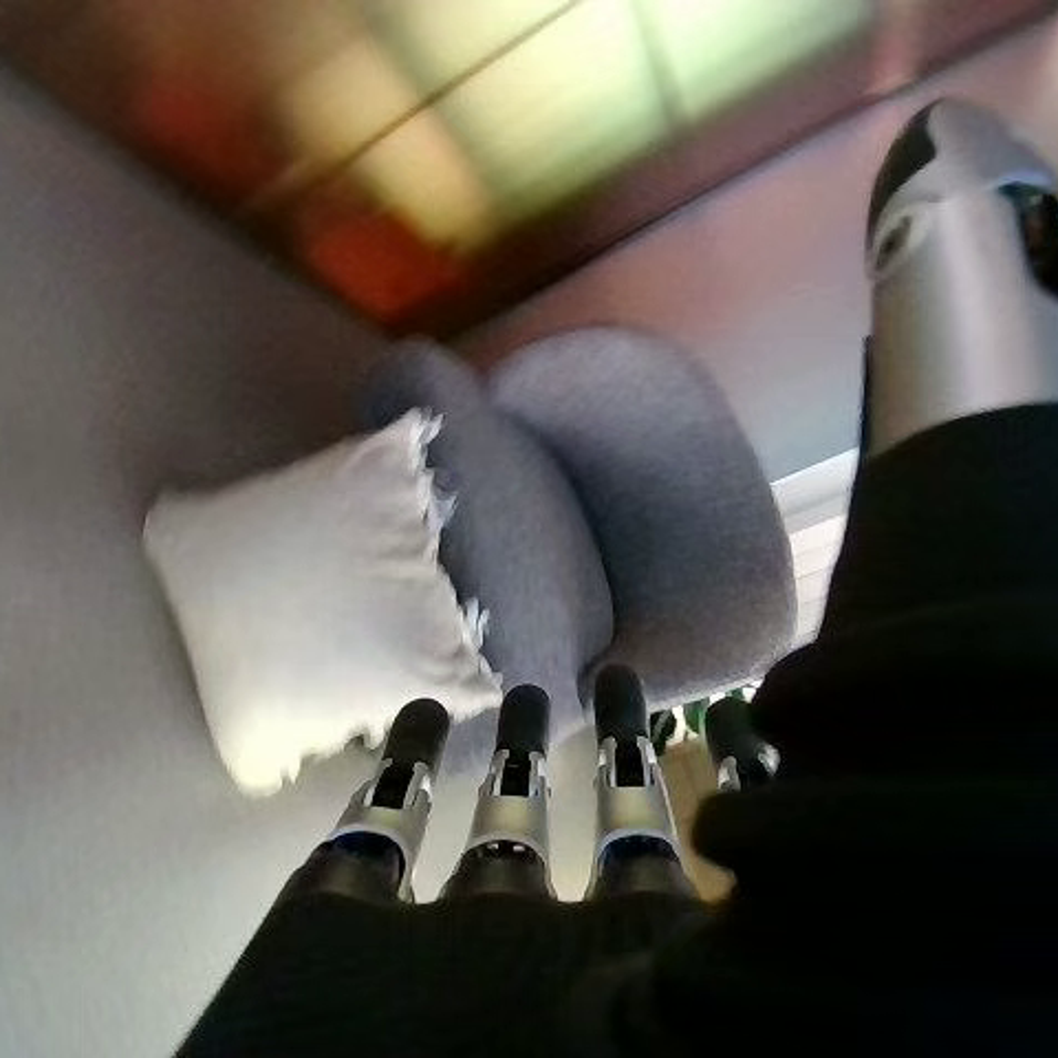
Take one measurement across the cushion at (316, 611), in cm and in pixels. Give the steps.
True size ≈ 34.8 cm
Edges: (187, 654), (445, 569)
Size in the image = √((445 − 187)² + (654 − 569)²) = 272 px
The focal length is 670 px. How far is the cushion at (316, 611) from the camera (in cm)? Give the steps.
Distance from the camera = focal length × true size / size in the image = 670 × 34.8 / 272 = 85.7 cm
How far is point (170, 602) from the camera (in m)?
0.92
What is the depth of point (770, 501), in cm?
146.0
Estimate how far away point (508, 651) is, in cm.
92.8
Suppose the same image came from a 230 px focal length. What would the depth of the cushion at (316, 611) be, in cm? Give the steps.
Distance from the camera = focal length × true size / size in the image = 230 × 34.8 / 272 = 29.4 cm
